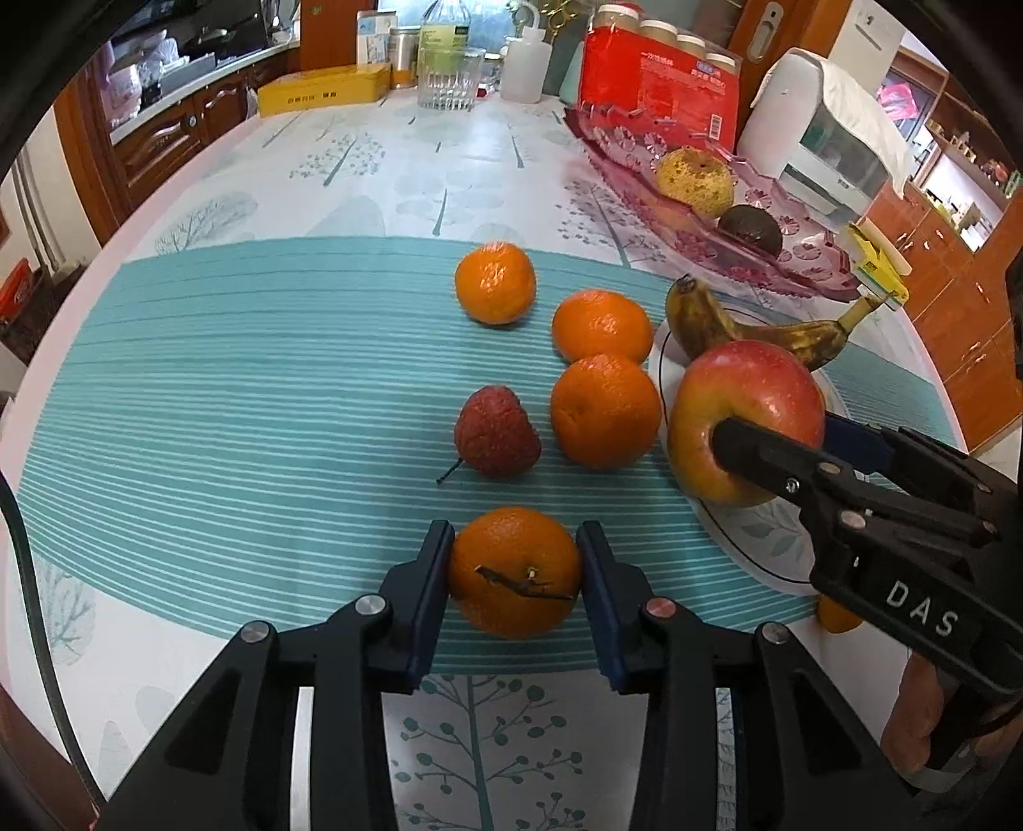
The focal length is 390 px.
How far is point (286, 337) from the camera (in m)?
0.172
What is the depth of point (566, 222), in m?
0.256
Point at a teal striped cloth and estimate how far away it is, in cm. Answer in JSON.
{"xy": [240, 451], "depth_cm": 14.2}
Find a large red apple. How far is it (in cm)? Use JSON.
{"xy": [754, 382], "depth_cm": 12.7}
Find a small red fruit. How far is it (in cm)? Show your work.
Pixel: (495, 436)
Endpoints: (483, 387), (490, 477)
Size in the image = sqrt((490 - 483)**2 + (477 - 387)**2) = 90 px
True size ~ 3.3 cm
Distance from the camera = focal length * true size / size in the image = 390 * 3.3 / 90 = 14.3 cm
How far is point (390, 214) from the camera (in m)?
0.230
